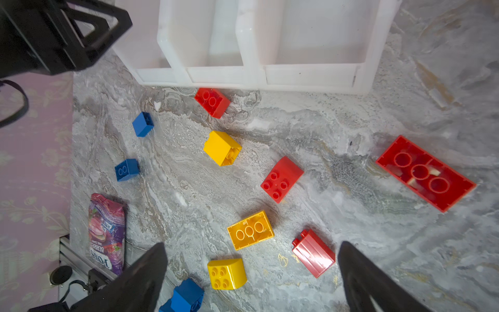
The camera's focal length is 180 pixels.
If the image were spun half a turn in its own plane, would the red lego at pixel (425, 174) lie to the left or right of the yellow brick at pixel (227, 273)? left
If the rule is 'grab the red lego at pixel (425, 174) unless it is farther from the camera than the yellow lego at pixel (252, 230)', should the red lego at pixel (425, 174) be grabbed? yes
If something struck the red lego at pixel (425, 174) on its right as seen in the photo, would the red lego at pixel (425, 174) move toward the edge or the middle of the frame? the middle
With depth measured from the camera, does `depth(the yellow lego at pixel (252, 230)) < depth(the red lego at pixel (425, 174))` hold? no
